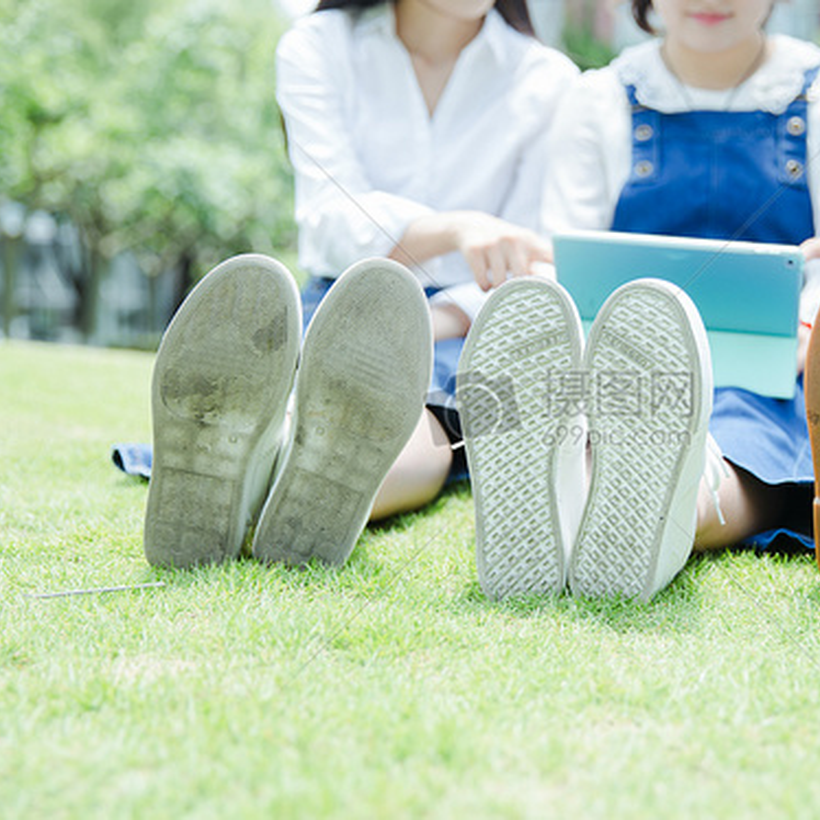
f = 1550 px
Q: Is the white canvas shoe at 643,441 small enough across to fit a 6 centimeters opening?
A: no
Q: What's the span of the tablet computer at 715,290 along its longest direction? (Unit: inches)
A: 9.6
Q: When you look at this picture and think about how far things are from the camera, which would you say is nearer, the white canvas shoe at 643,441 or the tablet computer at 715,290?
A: white canvas shoe
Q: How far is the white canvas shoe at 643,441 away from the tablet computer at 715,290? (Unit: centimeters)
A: 25.5
